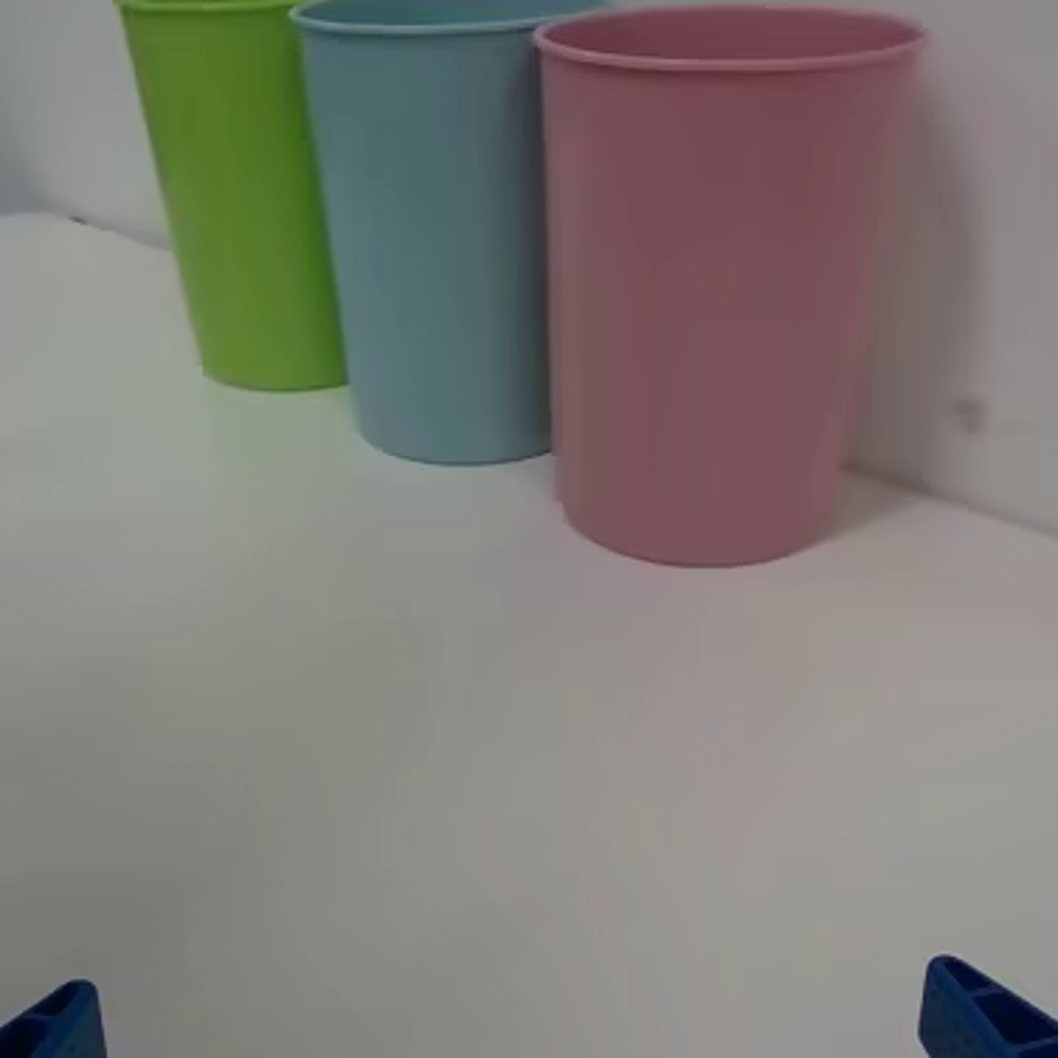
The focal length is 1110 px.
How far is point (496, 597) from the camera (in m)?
0.52
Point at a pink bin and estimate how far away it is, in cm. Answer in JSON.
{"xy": [713, 226], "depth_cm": 43.7}
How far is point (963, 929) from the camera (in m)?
0.36
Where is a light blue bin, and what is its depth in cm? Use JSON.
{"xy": [426, 133], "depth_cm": 51.9}
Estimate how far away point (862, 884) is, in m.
0.38
